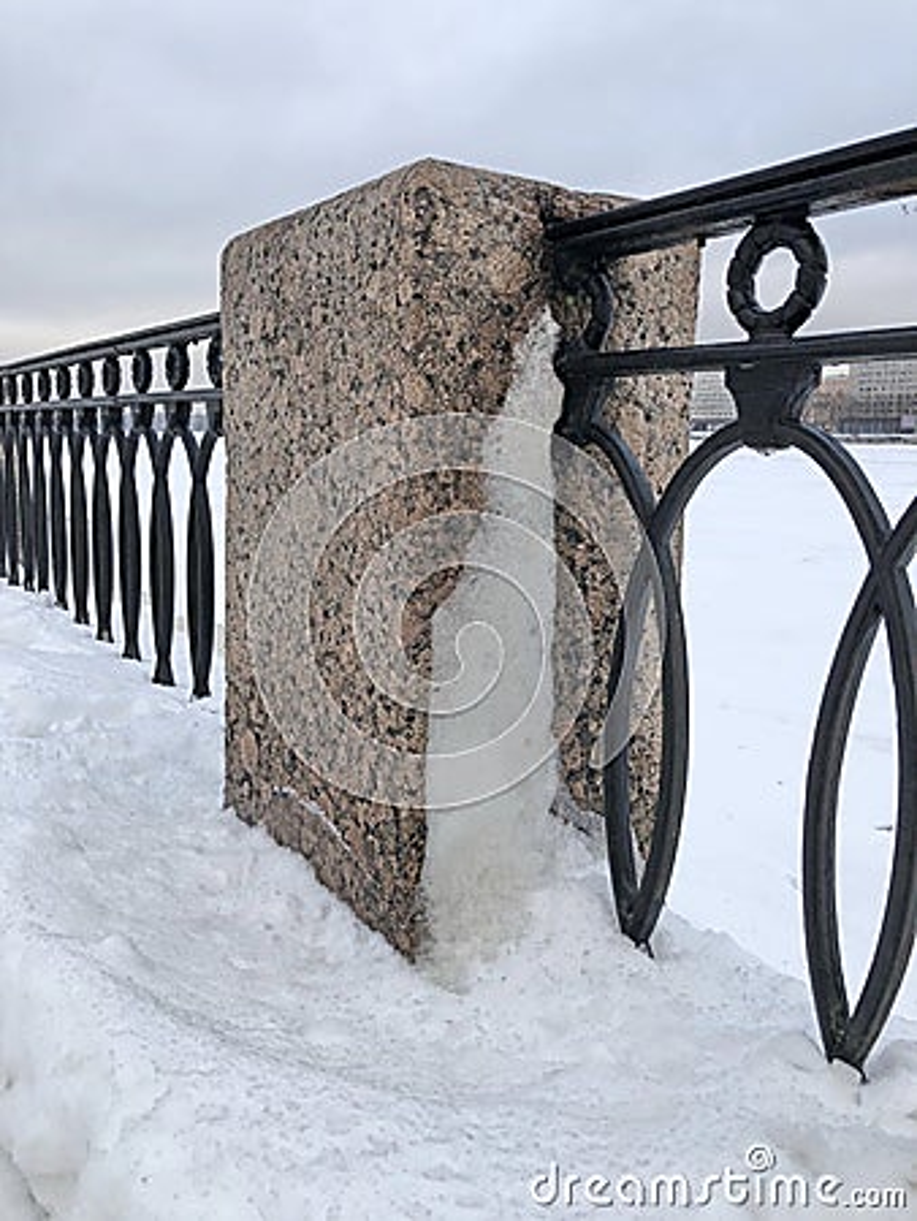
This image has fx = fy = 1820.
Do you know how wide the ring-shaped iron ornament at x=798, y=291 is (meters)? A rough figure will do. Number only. 0.1
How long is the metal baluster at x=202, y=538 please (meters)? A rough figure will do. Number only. 0.7
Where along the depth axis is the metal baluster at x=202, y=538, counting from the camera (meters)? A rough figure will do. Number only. 3.7
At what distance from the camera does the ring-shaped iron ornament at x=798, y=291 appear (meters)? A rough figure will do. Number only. 2.1
